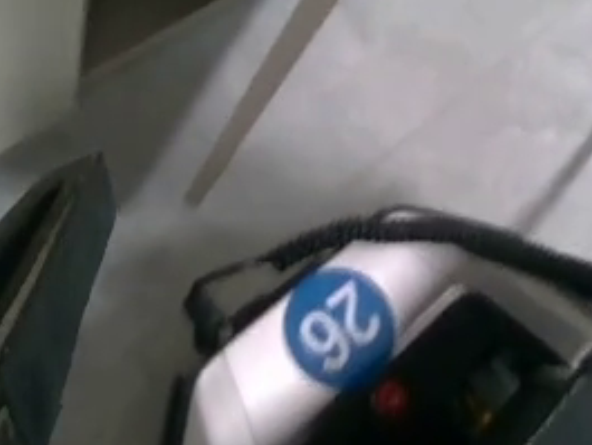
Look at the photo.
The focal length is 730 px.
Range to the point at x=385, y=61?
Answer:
91.8 centimetres
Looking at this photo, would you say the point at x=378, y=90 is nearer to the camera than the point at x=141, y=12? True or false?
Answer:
false
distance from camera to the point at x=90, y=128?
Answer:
77.8 centimetres
